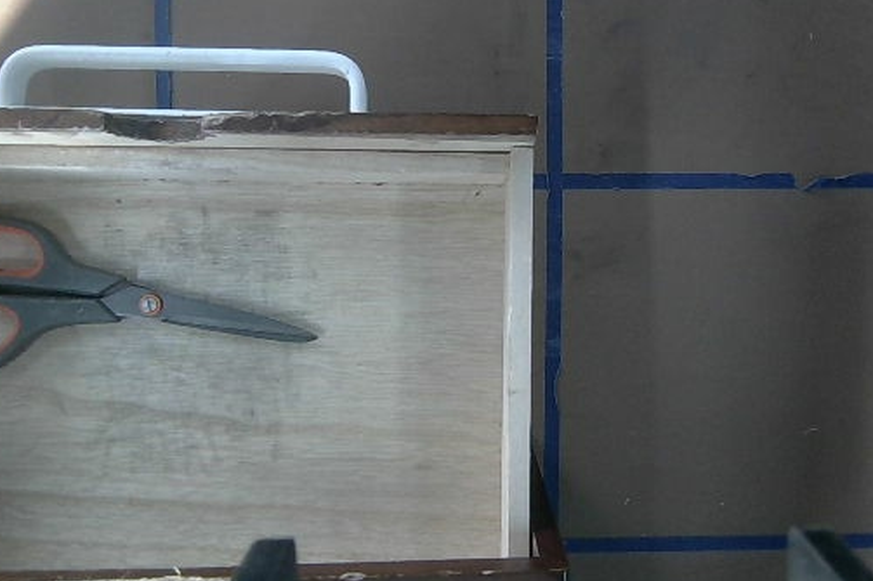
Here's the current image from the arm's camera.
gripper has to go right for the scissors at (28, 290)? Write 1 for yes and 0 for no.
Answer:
0
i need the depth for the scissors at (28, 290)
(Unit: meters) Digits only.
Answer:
0.387
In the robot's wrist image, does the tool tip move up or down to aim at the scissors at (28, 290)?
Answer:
up
